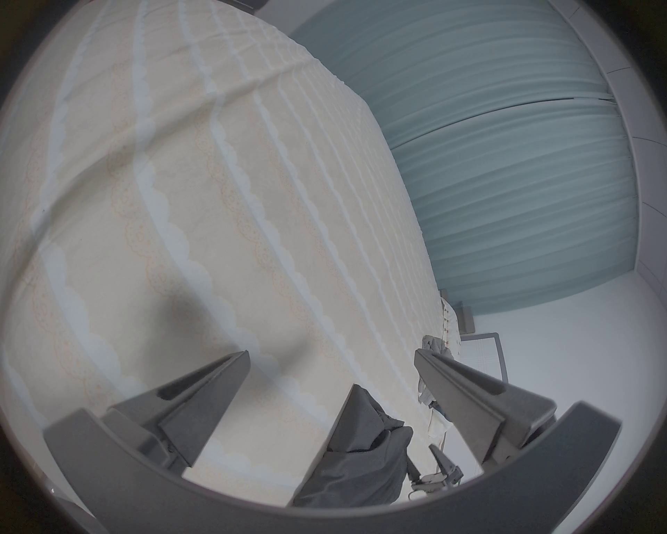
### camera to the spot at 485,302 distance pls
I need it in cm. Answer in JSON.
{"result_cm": 141.7}

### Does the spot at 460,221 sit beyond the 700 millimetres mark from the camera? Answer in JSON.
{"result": true}

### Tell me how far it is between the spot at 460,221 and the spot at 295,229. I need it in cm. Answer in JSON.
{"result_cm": 148.4}

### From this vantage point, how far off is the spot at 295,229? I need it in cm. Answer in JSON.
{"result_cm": 18.9}

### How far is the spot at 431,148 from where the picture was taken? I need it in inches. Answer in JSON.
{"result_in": 41.7}

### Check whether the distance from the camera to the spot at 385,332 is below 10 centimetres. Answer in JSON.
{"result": false}

